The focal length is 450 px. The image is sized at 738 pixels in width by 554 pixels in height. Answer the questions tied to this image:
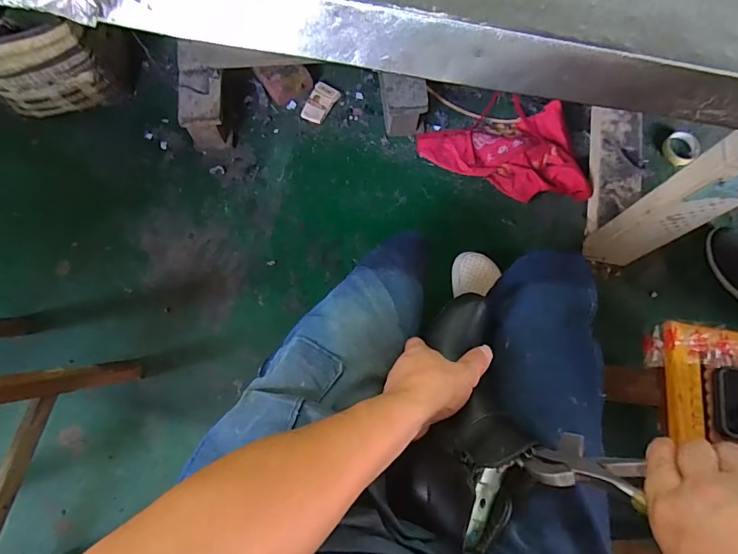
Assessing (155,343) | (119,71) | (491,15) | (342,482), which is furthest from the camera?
(119,71)

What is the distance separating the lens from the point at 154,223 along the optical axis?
3.390 feet

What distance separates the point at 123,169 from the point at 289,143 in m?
0.399

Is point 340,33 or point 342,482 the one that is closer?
point 342,482

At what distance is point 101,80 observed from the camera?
3.400 feet

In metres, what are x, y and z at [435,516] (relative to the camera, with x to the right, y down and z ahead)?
(0.059, 0.212, 0.396)

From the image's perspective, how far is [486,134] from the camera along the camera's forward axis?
111.1 centimetres

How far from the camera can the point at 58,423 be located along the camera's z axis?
904 millimetres

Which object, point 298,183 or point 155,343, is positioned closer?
point 155,343

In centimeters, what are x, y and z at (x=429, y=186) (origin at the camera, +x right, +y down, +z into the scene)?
(14.7, -21.8, 108.6)

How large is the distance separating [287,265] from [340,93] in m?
0.474

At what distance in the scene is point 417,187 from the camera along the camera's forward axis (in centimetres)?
108.4

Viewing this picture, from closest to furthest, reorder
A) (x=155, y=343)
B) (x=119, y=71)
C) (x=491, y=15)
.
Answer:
(x=491, y=15) < (x=155, y=343) < (x=119, y=71)

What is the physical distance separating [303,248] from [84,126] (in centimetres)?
62.5

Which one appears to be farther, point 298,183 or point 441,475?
point 298,183

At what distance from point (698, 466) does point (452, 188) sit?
0.869 meters

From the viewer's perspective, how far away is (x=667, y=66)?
1.172ft

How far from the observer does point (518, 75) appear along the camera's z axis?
37.9 centimetres

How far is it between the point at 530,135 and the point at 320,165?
52.9 cm

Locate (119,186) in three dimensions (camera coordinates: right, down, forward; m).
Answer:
(-0.590, -0.213, 1.062)

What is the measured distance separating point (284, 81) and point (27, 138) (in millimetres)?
630

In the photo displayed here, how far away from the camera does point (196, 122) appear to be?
1.004m

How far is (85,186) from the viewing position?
3.526ft
